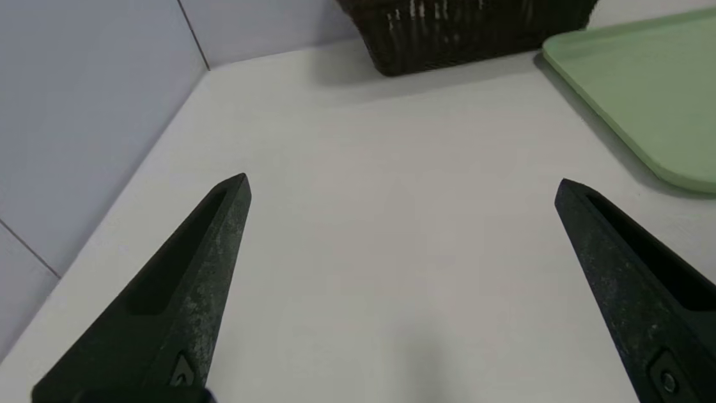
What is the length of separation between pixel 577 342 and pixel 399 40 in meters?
0.338

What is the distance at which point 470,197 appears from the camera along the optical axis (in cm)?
28.1

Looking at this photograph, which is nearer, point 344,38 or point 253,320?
point 253,320

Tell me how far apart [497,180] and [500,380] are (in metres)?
0.146

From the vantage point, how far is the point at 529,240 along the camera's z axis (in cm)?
24.2

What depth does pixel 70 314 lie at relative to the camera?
27.9 centimetres

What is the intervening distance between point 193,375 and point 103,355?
0.018m

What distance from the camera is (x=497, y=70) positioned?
42.1 cm

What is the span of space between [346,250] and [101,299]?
0.562 feet

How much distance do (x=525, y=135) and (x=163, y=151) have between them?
0.358 m

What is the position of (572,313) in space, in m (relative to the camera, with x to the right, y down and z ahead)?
(0.107, 0.056, 0.201)

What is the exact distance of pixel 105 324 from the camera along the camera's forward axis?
73mm

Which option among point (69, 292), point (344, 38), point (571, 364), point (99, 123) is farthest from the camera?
point (344, 38)

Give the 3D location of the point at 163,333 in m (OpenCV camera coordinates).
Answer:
(-0.033, 0.022, 0.071)

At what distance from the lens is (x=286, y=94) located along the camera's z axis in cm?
48.6

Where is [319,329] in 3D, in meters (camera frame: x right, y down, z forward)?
(-0.021, 0.070, 0.227)

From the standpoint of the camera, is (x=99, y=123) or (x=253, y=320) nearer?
(x=253, y=320)

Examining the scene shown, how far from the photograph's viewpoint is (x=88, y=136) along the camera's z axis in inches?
14.74

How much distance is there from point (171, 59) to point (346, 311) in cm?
45.0

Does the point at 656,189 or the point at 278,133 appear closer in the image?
the point at 656,189

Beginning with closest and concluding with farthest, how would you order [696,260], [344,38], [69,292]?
[696,260]
[69,292]
[344,38]

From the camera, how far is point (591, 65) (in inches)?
15.08

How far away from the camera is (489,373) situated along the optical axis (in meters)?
0.188
